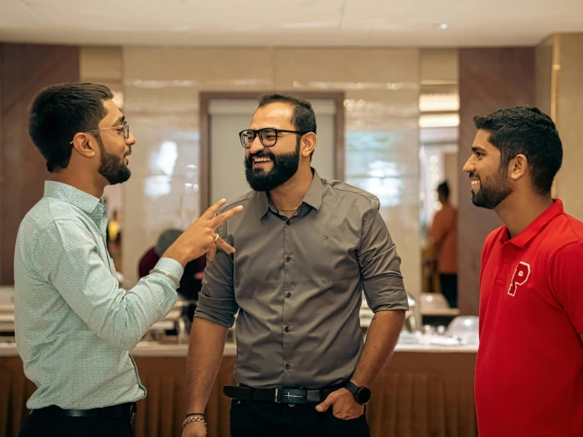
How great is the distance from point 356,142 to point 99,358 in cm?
480

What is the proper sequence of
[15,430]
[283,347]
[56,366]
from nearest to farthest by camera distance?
[56,366] < [283,347] < [15,430]

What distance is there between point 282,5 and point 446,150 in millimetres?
2411

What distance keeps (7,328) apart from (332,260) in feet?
9.72

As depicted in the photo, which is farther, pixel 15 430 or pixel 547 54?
pixel 547 54

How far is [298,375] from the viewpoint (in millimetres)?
2049

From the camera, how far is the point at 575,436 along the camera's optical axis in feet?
5.57

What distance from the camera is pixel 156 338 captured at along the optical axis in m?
3.92

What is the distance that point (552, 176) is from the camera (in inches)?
75.2

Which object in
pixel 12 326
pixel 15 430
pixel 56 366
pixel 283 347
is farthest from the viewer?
pixel 12 326

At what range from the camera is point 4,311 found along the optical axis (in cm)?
447

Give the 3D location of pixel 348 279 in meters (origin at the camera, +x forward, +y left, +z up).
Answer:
(2.11, -0.17, -0.18)

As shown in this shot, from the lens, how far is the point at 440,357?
11.8ft

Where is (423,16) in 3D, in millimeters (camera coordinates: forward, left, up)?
(5107, -957, 1467)

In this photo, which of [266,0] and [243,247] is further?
[266,0]

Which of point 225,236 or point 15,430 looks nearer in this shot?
point 225,236

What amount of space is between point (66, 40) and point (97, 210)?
465 centimetres

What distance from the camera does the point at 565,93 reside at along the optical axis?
5671 millimetres

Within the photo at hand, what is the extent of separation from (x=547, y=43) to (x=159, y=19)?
318cm

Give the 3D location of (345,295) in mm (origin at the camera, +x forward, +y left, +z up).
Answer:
(2096, -161, -228)

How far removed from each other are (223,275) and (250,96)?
4.23 metres

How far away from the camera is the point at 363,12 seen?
4959 mm

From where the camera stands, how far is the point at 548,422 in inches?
67.8
